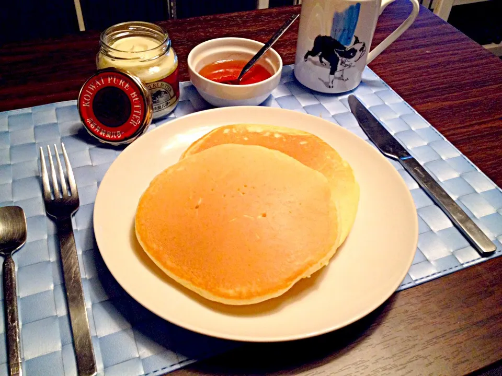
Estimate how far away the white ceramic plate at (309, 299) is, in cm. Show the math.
Opposite edges: (93, 224), (417, 224)
True size across the line of sight ≈ 23.3 cm
Size in the image = 417 − 93 = 324 px
Focal length ≈ 470 px
Depth = focal length × true size ÷ size in the image = 470 × 23.3 ÷ 324 = 33.8 cm
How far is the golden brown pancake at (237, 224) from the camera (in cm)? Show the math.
Opposite edges: (135, 224), (338, 224)
True size across the line of sight ≈ 14.3 cm
Size in the image = 338 − 135 = 203 px
Depth = focal length × true size ÷ size in the image = 470 × 14.3 ÷ 203 = 33.1 cm
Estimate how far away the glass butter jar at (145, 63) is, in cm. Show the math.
Opposite edges: (153, 23), (153, 119)
True size across the line of sight ≈ 9.1 cm
Size in the image = 119 − 23 = 96 px
Depth = focal length × true size ÷ size in the image = 470 × 9.1 ÷ 96 = 44.6 cm
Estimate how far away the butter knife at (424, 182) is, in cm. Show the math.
Opposite edges: (348, 102), (492, 254)
True size across the line of sight ≈ 18.7 cm
Size in the image = √((492 − 348)² + (254 − 102)²) = 209 px
Depth = focal length × true size ÷ size in the image = 470 × 18.7 ÷ 209 = 42.1 cm
